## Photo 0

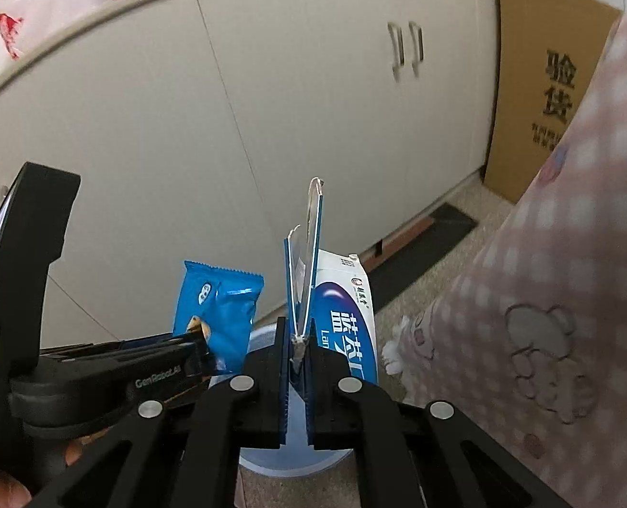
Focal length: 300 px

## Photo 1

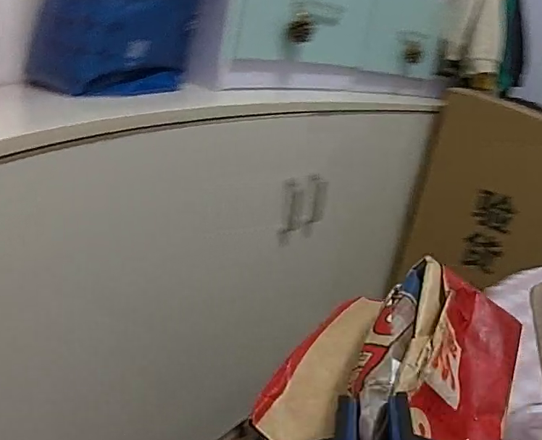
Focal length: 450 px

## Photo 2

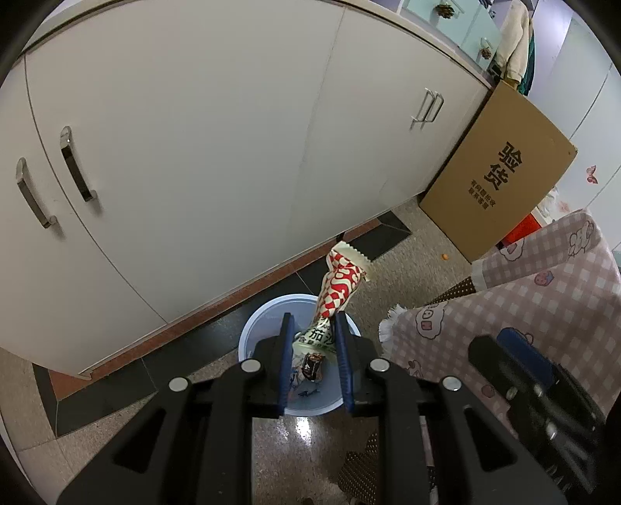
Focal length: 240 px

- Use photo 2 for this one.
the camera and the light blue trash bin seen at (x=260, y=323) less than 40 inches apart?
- Yep.
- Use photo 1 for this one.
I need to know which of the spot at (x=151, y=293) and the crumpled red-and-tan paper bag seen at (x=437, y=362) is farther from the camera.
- The spot at (x=151, y=293) is more distant.
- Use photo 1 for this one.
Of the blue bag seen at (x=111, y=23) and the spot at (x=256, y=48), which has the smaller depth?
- Going with the blue bag seen at (x=111, y=23).
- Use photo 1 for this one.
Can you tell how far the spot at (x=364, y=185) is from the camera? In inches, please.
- I'd estimate 38.6 inches.
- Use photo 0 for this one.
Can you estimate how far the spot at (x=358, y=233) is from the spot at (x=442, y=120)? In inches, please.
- Looks like 15.4 inches.
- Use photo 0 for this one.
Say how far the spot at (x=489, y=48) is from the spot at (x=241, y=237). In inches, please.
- Just about 36.3 inches.
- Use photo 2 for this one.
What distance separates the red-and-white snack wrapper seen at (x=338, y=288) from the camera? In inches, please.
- About 5.1 inches from the camera.
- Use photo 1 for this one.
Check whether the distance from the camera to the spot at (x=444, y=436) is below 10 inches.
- Yep.
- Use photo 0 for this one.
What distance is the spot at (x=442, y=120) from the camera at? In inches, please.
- That's 26.9 inches.
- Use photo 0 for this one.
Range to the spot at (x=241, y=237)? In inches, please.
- Estimated at 20.7 inches.
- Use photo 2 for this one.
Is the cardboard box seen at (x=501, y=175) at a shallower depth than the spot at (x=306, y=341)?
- Nope.
